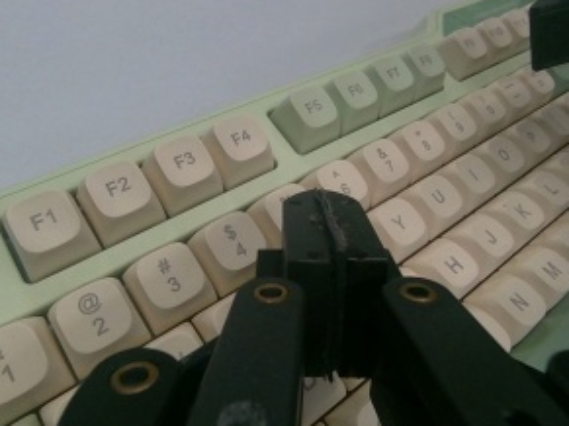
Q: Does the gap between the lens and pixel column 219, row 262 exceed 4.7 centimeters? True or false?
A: True
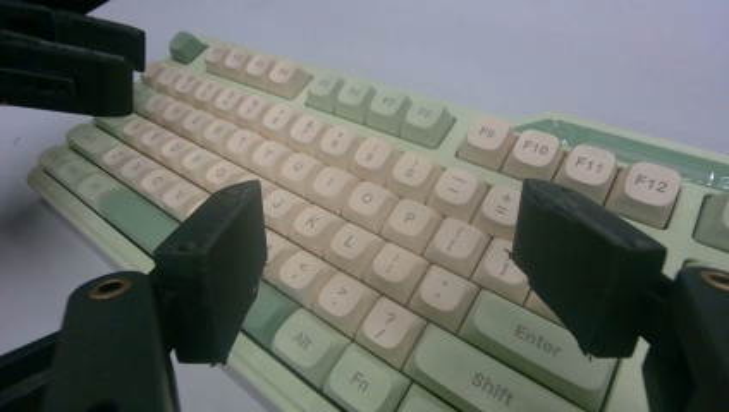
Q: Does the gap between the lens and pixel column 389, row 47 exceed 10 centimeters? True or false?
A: True
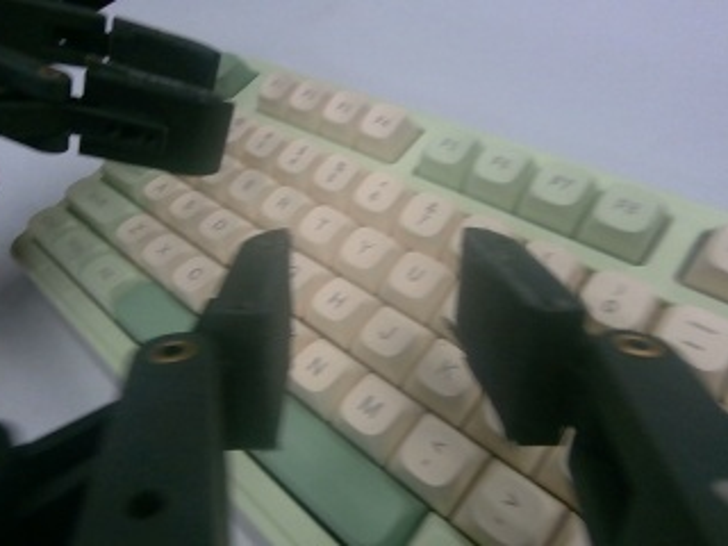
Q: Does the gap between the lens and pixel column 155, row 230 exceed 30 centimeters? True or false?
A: False
